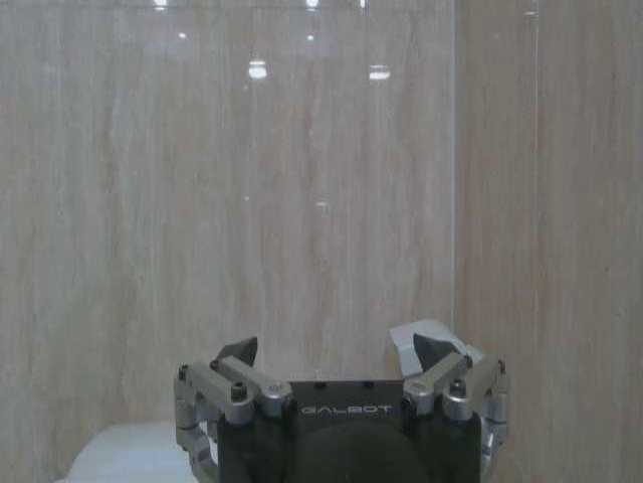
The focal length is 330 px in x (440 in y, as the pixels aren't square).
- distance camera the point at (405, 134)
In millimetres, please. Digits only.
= 657
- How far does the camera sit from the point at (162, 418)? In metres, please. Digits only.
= 0.646
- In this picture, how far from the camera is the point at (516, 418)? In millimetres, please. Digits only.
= 464
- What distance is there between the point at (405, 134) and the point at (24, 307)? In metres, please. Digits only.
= 0.807
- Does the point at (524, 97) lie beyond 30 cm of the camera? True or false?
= true
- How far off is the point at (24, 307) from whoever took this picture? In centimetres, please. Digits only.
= 64.0
